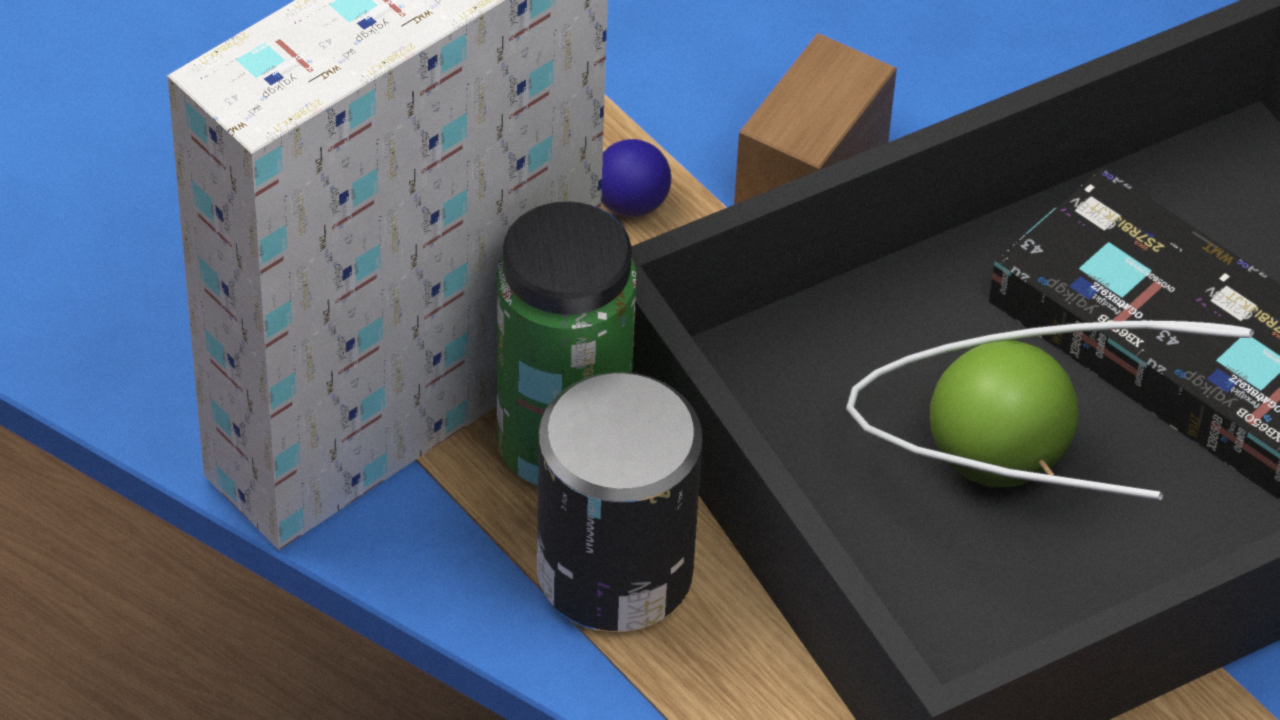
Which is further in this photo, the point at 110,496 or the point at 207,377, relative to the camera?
the point at 110,496

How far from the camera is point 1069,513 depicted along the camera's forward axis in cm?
192.4

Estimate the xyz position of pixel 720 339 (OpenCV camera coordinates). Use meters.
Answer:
(0.040, -0.010, 1.986)

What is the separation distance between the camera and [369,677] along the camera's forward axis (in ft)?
8.628

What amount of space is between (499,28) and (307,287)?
144mm

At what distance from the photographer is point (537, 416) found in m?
1.880

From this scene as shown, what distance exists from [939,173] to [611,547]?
0.976 ft

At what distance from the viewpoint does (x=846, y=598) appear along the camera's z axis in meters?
1.802

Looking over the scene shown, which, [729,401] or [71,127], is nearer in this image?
[729,401]

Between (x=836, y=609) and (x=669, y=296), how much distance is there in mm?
210

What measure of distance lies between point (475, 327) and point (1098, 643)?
1.095 feet

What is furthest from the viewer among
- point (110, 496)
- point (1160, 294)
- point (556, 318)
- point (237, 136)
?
point (110, 496)

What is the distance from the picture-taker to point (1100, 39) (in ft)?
6.990

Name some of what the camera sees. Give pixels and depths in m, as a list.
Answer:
- can [617, 501]: 1.792 m

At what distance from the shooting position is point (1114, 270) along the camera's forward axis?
1.978 meters

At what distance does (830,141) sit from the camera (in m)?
1.993

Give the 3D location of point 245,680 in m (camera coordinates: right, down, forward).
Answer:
(-0.259, 0.210, 2.626)

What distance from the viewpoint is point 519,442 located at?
6.248ft
